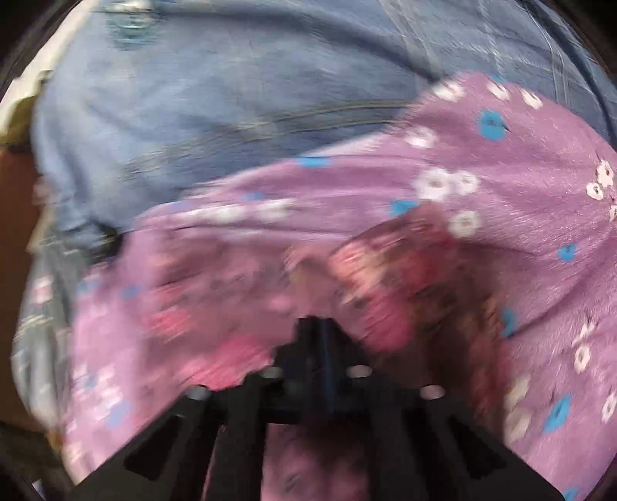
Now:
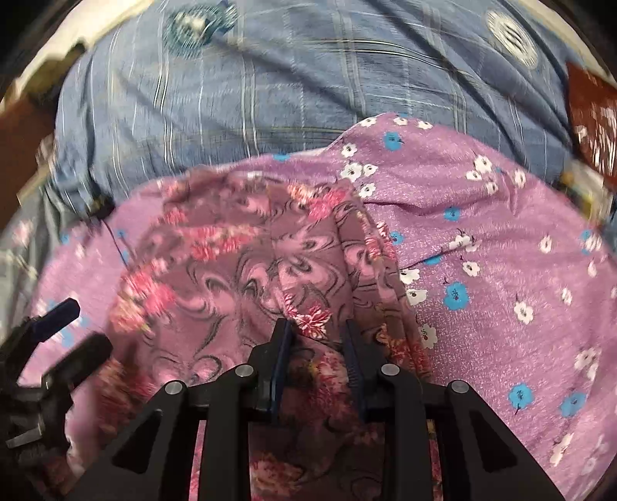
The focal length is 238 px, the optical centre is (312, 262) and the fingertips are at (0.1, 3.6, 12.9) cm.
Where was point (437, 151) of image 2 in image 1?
[555, 149]
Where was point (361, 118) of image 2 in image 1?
[430, 81]
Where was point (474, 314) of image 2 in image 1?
[568, 427]
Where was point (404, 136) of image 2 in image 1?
[509, 119]
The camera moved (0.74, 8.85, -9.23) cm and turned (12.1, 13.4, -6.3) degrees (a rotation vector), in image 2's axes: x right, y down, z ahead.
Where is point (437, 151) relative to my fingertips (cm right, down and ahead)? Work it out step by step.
Same point in image 1: (555, 149)
Lens distortion: large, but it mostly cancels out here
Corrected for the turn = (555, 149) rotated by (-12.1, -13.4, 6.3) degrees = (458, 237)
Parallax in y = 237 - 151 = 86 px
Pixels from centre = 237 - 262 = -25 px
Depth = (focal length * move down - pixels from centre * move ahead) / parallax = (238 * 8.85 - (-25) * (-9.23)) / 86 = (2106.3 - 230.75) / 86 = 1875.55 / 86 = 21.8 cm
Right of the camera ~ 14.0 cm
Down from the camera ~ -12.4 cm
Offset = (right, down, depth) - fingertips = (14.0, -12.4, 21.8) - (0.1, 3.6, 12.9) = (13.9, -16.0, 8.9) cm
Between the fingers? no
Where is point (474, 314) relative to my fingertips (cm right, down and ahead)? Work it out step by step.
Same point in image 1: (568, 427)
Lens distortion: too large to triangulate
Depth ~ 14.6 cm
Right of the camera ~ 12.3 cm
Down from the camera ~ 3.9 cm
Offset = (right, down, depth) - fingertips = (12.3, 3.9, 14.6) - (0.1, 3.6, 12.9) = (12.2, 0.3, 1.7) cm
Between the fingers? no
